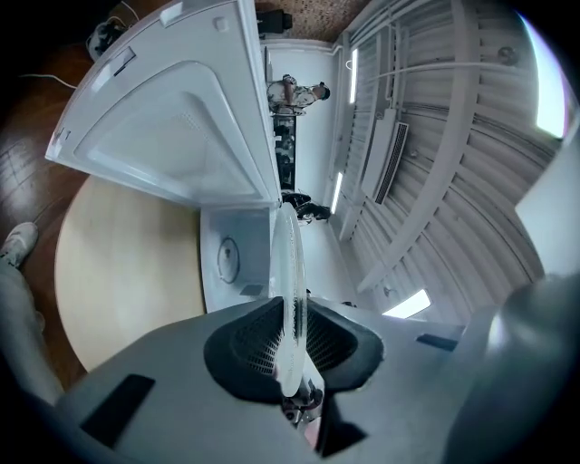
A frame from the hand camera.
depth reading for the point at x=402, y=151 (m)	1.7
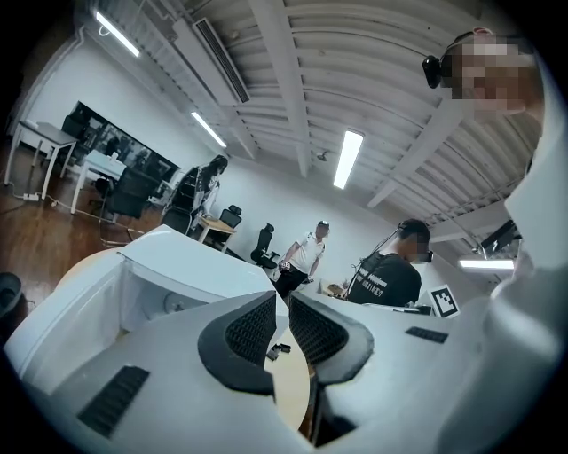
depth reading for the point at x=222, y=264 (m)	0.4
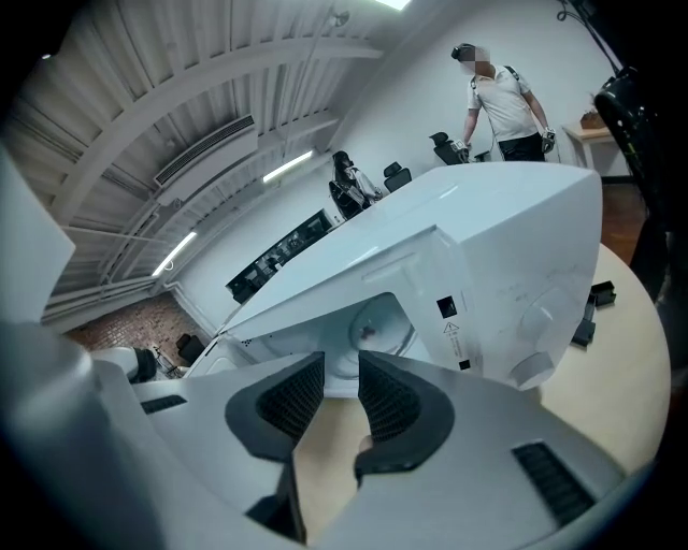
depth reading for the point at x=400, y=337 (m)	0.3
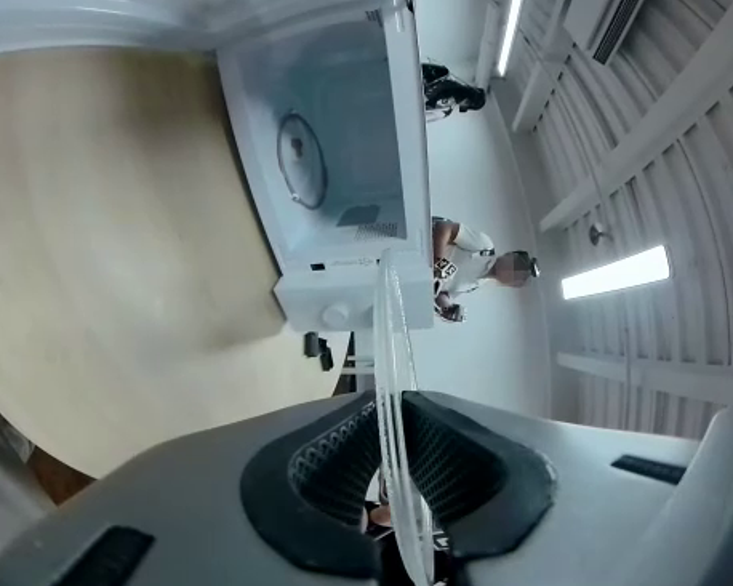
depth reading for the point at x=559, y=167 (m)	2.3
